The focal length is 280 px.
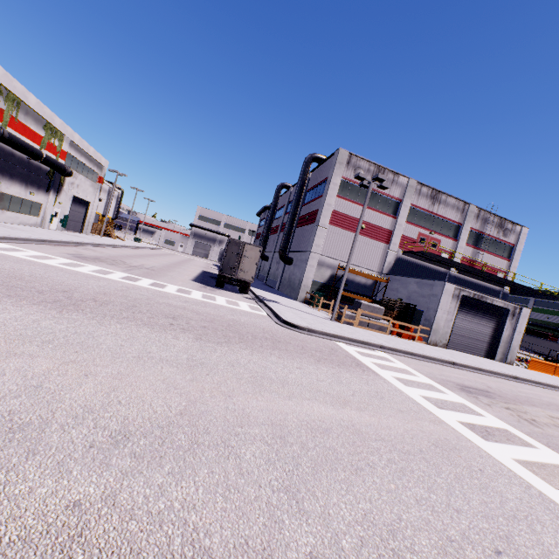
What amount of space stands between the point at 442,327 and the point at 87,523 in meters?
23.3

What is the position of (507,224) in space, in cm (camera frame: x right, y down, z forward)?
(2599, -633, 3192)

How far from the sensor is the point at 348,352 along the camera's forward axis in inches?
476

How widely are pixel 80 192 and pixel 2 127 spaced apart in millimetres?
16585

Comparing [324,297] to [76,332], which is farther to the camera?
[324,297]

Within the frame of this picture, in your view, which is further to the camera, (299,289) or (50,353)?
(299,289)

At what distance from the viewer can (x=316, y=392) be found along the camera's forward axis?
6.70 meters

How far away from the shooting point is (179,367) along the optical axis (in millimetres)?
5988

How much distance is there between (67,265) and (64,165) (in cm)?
2174

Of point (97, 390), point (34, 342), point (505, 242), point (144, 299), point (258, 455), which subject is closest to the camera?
point (258, 455)

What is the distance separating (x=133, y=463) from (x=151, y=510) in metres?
0.66

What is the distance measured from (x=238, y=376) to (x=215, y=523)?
3.62 meters

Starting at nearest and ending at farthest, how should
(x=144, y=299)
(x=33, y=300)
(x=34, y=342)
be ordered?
(x=34, y=342), (x=33, y=300), (x=144, y=299)

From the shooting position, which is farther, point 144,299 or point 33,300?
point 144,299

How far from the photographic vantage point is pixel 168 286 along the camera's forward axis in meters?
15.9

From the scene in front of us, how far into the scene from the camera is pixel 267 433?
448 centimetres

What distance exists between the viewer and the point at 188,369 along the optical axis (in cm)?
598

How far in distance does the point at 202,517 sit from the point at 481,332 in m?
26.3

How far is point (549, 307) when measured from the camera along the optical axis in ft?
211

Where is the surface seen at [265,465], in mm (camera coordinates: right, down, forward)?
(-194, 2494, 3756)

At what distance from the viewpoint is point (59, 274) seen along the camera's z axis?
11.4 meters

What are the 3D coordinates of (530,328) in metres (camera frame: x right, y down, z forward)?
(59.97, 11.79, 66.75)

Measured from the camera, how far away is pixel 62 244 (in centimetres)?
2142
